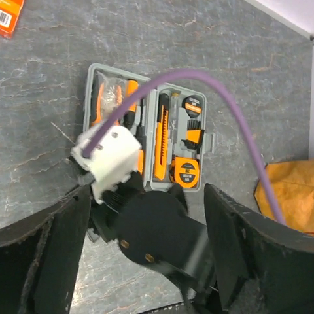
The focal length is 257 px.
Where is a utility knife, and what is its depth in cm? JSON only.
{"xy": [163, 140], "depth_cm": 47.5}
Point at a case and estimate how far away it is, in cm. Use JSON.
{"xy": [103, 78], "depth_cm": 41.8}
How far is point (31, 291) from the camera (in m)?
0.072
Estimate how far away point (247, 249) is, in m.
0.081
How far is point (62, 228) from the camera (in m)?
0.098
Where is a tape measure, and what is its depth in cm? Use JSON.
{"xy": [185, 171], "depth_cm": 49.7}
